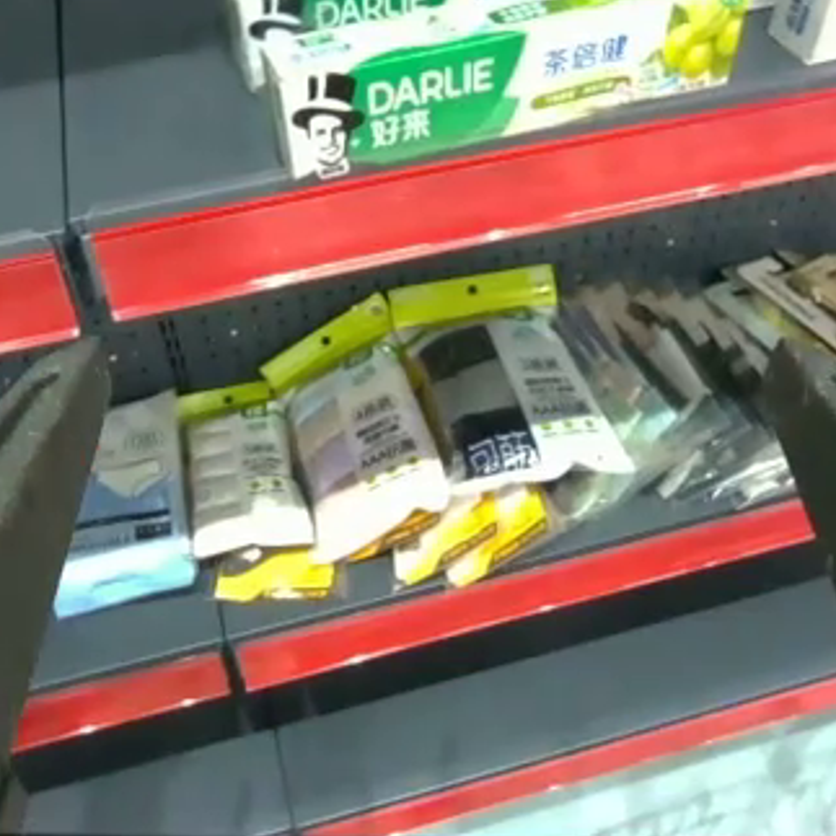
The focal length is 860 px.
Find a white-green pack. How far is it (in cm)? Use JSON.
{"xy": [412, 86], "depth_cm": 36.5}
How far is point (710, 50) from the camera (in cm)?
40.2
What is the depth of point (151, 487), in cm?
72.8
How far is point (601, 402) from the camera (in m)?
0.737
